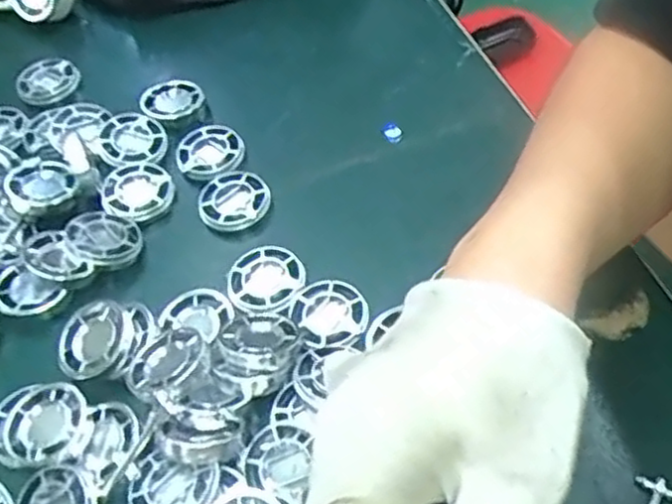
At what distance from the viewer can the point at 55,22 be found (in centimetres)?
57.2

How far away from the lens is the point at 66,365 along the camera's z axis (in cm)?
36.3

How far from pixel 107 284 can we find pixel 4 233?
71mm

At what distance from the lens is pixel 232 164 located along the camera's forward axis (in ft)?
1.452

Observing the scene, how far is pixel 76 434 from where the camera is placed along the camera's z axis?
1.112 feet

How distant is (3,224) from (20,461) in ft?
0.479

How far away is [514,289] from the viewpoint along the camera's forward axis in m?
0.243

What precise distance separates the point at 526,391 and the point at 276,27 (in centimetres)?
38.1

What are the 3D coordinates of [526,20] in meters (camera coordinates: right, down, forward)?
(0.238, -0.289, 0.923)

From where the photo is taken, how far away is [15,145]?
1.574 feet

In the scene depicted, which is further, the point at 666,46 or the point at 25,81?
the point at 25,81

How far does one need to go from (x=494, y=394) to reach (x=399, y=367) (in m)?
0.033

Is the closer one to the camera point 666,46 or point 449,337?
point 449,337

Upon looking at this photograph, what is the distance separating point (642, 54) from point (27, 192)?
13.41 inches

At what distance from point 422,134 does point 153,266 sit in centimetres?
17.4

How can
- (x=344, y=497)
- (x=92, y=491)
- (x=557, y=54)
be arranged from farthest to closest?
(x=557, y=54), (x=92, y=491), (x=344, y=497)

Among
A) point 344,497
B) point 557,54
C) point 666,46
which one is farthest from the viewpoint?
point 557,54

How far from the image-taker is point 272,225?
1.376 feet

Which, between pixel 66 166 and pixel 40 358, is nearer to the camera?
pixel 40 358

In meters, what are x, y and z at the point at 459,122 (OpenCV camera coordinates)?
(0.075, -0.079, 0.454)

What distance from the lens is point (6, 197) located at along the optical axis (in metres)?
0.433

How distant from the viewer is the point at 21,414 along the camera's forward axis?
351mm

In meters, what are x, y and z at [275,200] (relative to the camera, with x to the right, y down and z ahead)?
(-0.034, -0.029, 0.422)
